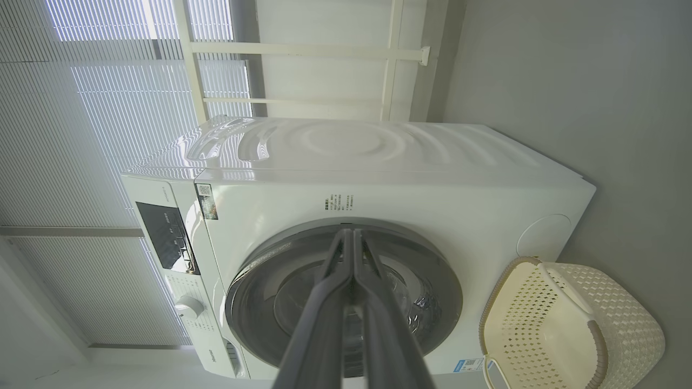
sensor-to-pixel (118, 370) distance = 2005 mm
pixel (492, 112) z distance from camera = 813 mm
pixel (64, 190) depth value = 1535 mm
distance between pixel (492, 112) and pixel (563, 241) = 484 mm
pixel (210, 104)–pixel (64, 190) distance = 1134 mm
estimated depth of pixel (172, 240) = 482 mm
